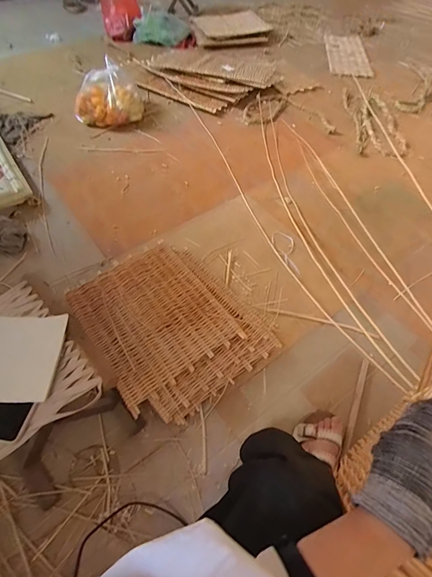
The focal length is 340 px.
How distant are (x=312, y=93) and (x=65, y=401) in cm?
170.0

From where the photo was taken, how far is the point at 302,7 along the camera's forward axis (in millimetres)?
2081

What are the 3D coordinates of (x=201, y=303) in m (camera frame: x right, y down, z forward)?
(-0.038, 0.041, 0.924)

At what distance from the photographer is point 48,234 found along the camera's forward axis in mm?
1121

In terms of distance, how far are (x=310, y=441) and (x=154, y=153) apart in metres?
1.184

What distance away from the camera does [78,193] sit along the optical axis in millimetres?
1218

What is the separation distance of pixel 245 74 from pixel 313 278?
44.04 inches

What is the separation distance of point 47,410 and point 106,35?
2.157m

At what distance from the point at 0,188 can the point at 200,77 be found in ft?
3.419

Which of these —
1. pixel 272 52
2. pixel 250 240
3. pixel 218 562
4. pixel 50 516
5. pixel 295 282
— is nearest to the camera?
pixel 218 562

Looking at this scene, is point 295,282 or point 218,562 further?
point 295,282

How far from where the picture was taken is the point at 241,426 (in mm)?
819

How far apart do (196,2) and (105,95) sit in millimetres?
1252

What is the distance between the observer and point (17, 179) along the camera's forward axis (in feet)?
3.773

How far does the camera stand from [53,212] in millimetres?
1168

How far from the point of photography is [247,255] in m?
1.115

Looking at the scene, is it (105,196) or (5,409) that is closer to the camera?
(5,409)

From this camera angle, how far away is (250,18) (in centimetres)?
200.2

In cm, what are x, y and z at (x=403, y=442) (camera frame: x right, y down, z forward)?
(15.7, 12.9, 28.4)

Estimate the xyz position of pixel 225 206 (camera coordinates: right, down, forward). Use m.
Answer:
(0.034, -0.303, 1.251)

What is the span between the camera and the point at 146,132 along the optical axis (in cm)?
147.3

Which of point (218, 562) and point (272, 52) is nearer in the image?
point (218, 562)

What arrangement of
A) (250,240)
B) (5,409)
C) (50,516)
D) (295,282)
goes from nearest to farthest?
(5,409) < (50,516) < (295,282) < (250,240)
